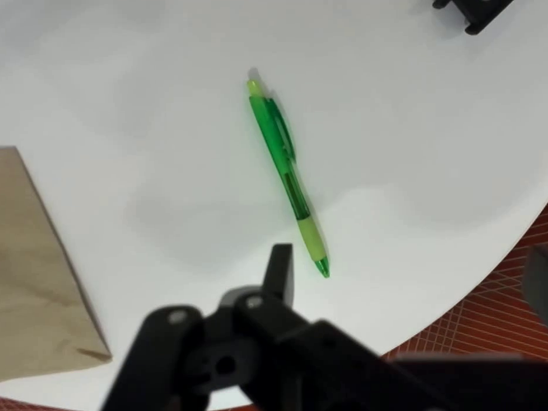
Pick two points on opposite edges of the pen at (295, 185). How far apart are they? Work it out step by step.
Physical size ≈ 13.9 cm
Endpoints: (250, 70), (329, 271)
Size in pixels = √((329 − 250)² + (271 − 70)²) = 216 px
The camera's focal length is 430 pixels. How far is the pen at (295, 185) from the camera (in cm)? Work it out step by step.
Distance from the camera = focal length × physical size / size in pixels = 430 × 13.9 / 216 = 27.7 cm
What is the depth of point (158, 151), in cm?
26.0
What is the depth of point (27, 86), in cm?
24.1
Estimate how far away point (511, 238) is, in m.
0.30
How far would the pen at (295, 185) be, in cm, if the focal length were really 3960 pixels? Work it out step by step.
Distance from the camera = focal length × physical size / size in pixels = 3960 × 13.9 / 216 = 254.8 cm
